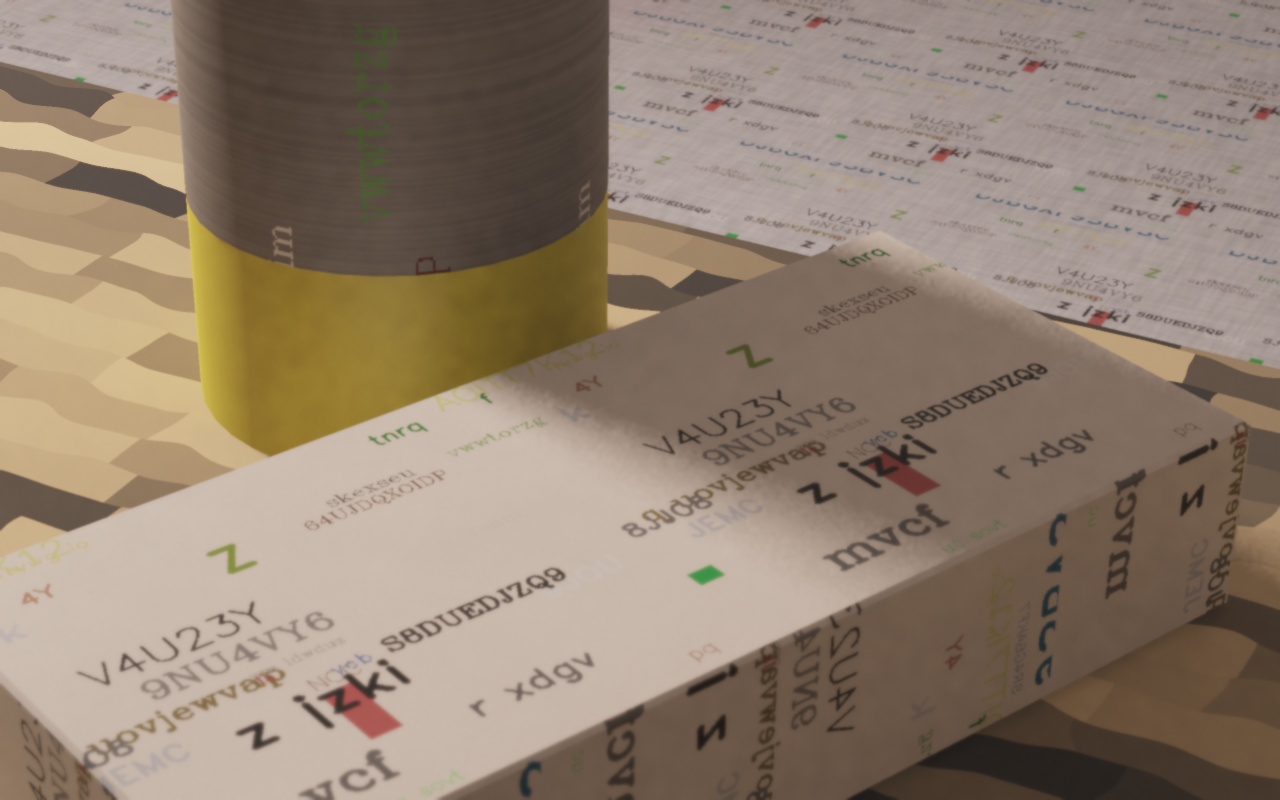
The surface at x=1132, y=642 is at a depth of 44.6 centimeters.
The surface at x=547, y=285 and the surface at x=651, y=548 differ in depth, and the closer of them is the surface at x=651, y=548.
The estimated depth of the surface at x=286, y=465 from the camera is 42.8 centimeters.
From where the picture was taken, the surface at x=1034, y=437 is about 43.8 centimeters away.
